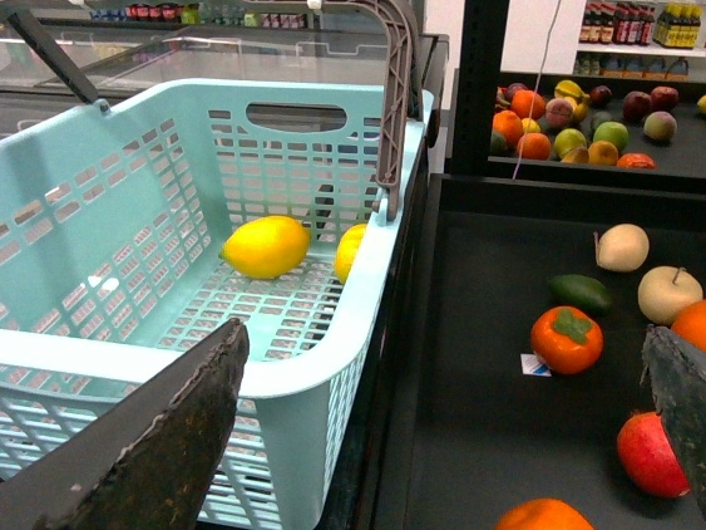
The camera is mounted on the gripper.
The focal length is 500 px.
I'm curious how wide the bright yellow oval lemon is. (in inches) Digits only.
2.6

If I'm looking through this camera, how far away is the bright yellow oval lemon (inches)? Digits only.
19.5

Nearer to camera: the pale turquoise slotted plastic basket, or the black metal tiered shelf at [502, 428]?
pale turquoise slotted plastic basket

